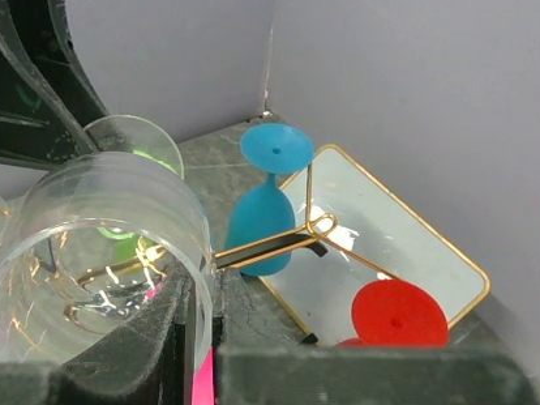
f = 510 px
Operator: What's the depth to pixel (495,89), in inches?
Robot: Maybe 23.9 inches.
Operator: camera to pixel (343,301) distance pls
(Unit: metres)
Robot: Depth: 0.676 metres.
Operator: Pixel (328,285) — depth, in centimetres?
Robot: Roughly 69.1 centimetres from the viewpoint.
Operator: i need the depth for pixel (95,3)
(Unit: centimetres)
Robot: Roughly 71.6 centimetres from the viewpoint.
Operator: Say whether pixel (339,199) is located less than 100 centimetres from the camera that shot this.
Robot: yes
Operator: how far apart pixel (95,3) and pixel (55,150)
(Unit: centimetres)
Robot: Around 52.7 centimetres.
